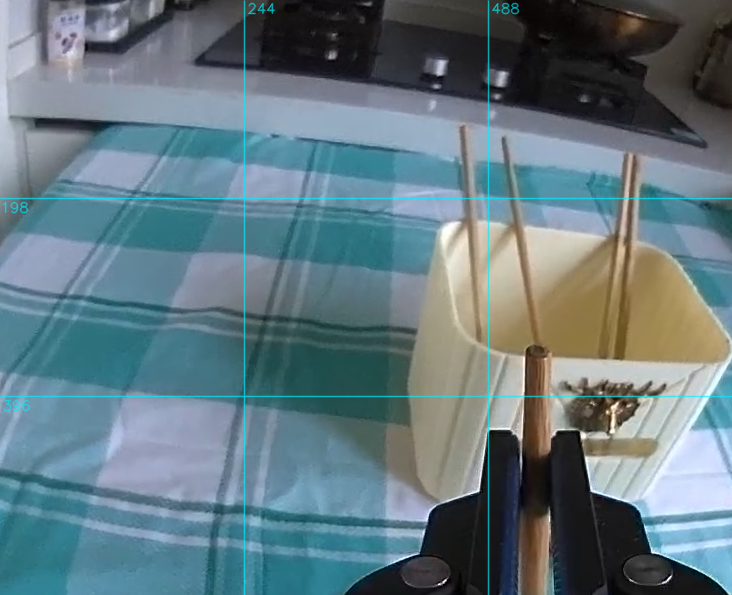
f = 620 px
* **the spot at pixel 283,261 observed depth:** 0.53 meters
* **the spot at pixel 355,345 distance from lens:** 0.46 meters
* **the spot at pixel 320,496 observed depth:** 0.35 meters
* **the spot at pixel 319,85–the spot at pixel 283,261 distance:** 0.32 meters
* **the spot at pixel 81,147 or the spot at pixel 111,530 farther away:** the spot at pixel 81,147
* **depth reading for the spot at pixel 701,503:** 0.36 meters
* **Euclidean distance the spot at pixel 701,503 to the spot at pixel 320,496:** 0.25 meters
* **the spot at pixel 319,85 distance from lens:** 0.75 meters
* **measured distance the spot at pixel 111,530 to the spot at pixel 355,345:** 0.22 meters
